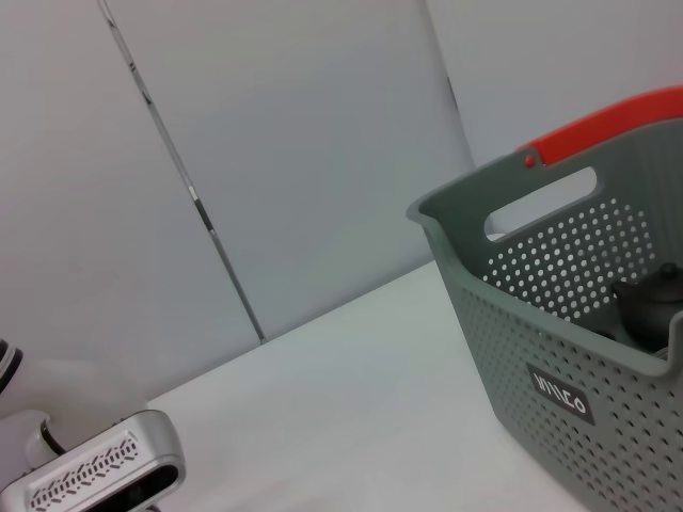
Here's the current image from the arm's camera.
**Question:** Depth estimate for pixel [286, 384], please. Measure in inches.
**Answer:** 28.6 inches

**Question:** depth of pixel [369, 493]
Measure in inches.
**Answer:** 20.1 inches

**Question:** Going by depth from the camera, is pixel [384, 309] the nearer one relative to pixel [614, 61]? Return a boolean.
**Answer:** False

**Question:** Let me know the depth of pixel [13, 227]. Measure in inches.
**Answer:** 29.8 inches

**Question:** am i right that pixel [218, 227] is further from camera than pixel [644, 414]
Return a boolean.
**Answer:** True

